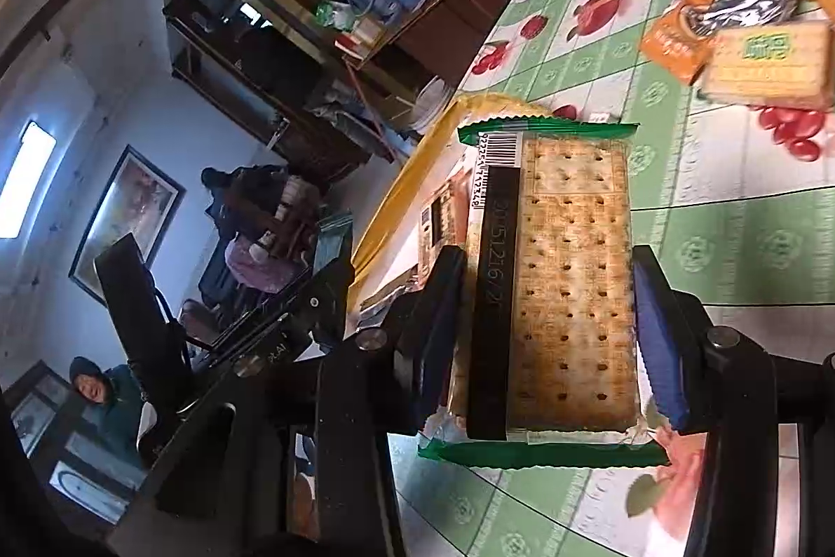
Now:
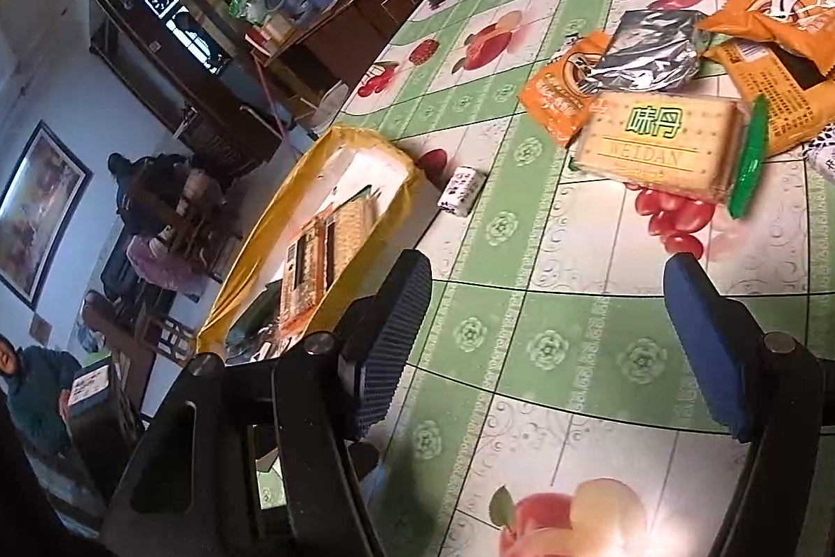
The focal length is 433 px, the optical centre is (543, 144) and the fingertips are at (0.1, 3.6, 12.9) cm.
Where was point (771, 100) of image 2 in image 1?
out of view
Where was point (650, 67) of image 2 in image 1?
[755, 7]
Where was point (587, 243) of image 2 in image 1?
[720, 159]
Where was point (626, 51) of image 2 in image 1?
out of view
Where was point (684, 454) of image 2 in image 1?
[825, 324]
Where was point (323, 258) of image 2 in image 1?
[462, 213]
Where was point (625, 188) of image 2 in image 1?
[748, 110]
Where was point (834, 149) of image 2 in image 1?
out of view
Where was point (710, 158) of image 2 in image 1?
[818, 69]
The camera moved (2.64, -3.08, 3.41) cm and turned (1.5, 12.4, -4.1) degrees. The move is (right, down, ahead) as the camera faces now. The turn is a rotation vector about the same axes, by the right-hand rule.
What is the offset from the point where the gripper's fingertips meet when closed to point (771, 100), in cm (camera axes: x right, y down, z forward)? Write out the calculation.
In image 1: out of view, so can't triangulate
Estimated depth ≈ 18.9 cm
Right of the camera ≈ 11.1 cm
Down from the camera ≈ -2.2 cm
Offset = (right, down, depth) − fingertips = (11.1, -2.2, 18.9) − (0.1, 3.6, 12.9) = (11.0, -5.8, 6.0) cm
Between the fingers? no
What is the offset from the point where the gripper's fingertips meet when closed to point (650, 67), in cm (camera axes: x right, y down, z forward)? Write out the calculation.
In image 1: (755, 7)
Lens distortion: too large to triangulate
Estimated depth ≈ 24.7 cm
Right of the camera ≈ 6.3 cm
Down from the camera ≈ -4.6 cm
Offset = (right, down, depth) − fingertips = (6.3, -4.6, 24.7) − (0.1, 3.6, 12.9) = (6.2, -8.2, 11.8) cm
Between the fingers? no
